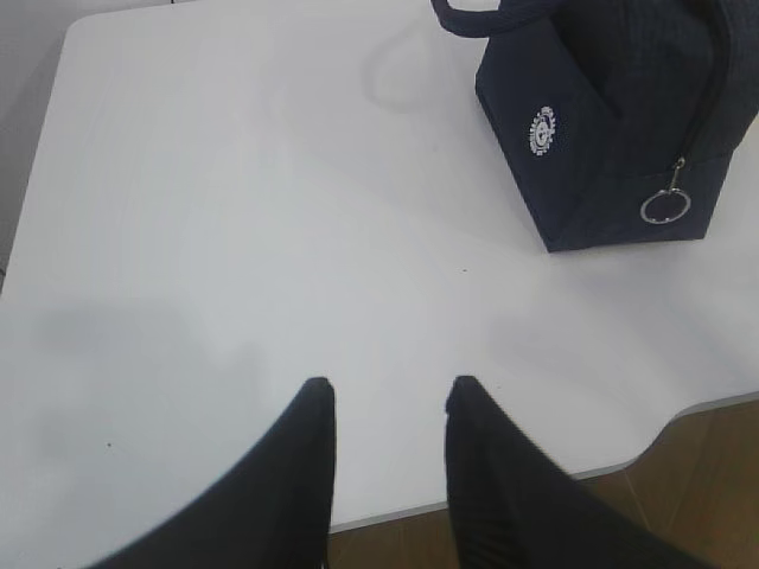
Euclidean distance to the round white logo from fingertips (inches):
14.4
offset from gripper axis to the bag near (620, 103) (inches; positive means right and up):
5.6, 1.4
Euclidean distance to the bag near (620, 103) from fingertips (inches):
12.0
